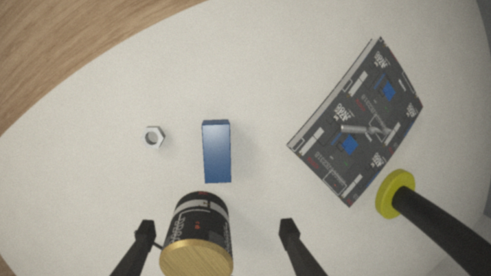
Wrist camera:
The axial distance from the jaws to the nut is 13.5 cm.
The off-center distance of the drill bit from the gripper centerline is 18.4 cm to the right.
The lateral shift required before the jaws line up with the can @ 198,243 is 1.7 cm to the left.
